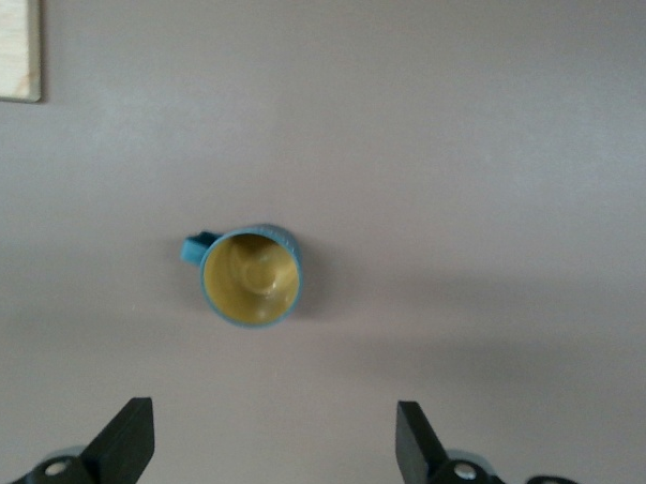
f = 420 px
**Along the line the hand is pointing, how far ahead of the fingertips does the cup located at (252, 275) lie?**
~10.8 in

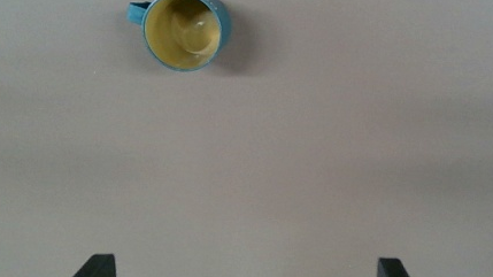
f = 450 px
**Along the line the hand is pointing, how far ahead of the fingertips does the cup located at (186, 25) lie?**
~15.8 in

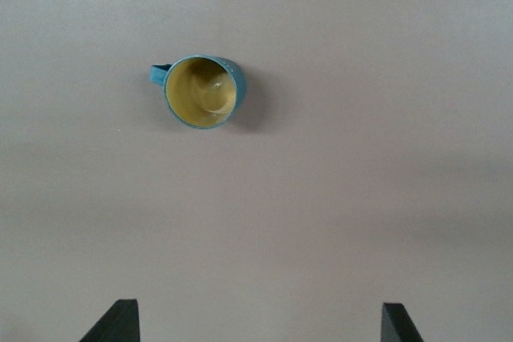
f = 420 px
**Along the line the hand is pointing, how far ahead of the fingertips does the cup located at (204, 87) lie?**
~15.8 in

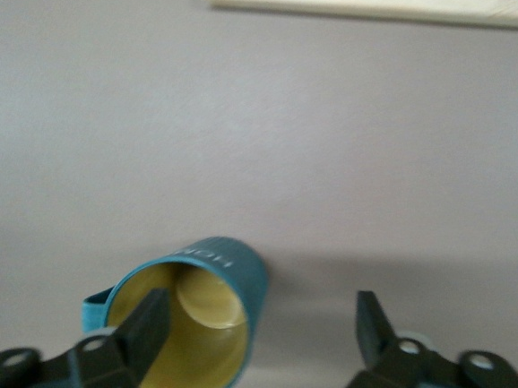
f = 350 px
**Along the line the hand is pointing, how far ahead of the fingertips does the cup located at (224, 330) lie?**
~4.0 in

